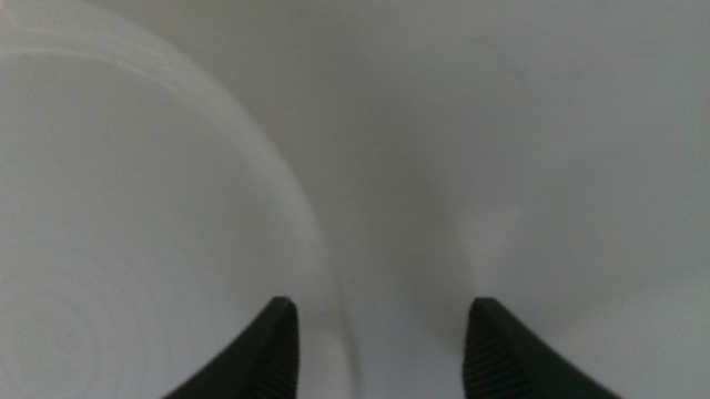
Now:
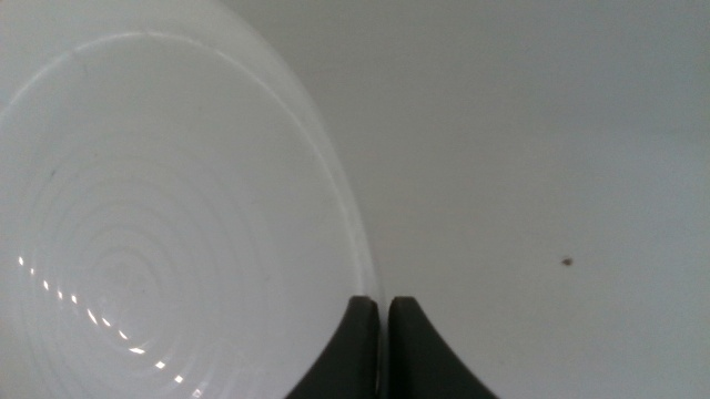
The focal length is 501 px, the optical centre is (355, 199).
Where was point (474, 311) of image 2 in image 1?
out of view
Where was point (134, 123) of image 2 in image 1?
out of view
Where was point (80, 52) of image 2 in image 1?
out of view
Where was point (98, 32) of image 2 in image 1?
out of view
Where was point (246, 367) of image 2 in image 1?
out of view
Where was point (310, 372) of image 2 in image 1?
on the gripper
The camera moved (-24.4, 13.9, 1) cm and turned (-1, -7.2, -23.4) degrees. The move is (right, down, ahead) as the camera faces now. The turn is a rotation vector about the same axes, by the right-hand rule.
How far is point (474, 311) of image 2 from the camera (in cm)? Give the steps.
Same point in image 1: out of view, so can't triangulate
Estimated depth ≈ 18.9 cm
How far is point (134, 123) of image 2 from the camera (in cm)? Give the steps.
Same point in image 1: out of view, so can't triangulate
Estimated depth ≈ 14.4 cm
